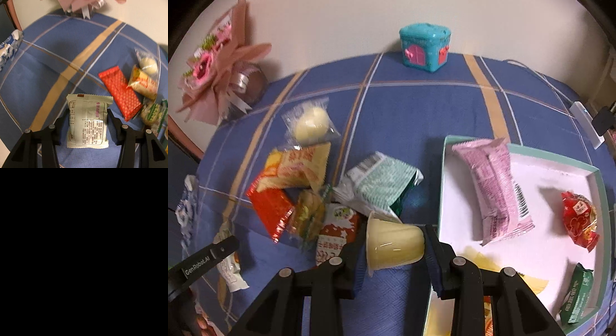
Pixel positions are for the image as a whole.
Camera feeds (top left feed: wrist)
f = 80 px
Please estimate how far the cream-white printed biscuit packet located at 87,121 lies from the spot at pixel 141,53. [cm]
A straight line from the cream-white printed biscuit packet located at 87,121 to the spot at pixel 141,53 would be 22 centimetres long.
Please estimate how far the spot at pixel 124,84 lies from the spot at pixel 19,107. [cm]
A straight line from the spot at pixel 124,84 to the spot at pixel 19,107 would be 26 centimetres long.
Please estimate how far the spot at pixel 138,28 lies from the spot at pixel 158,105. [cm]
A straight line from the spot at pixel 138,28 to the spot at pixel 158,105 would be 39 centimetres long.
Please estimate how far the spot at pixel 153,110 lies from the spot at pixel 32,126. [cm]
A straight line from the spot at pixel 153,110 to the spot at pixel 32,126 would be 27 centimetres long.
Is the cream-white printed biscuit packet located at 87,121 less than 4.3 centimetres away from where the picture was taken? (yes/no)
No
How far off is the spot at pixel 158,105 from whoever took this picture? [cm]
The camera is separated from the spot at pixel 158,105 by 13 centimetres.
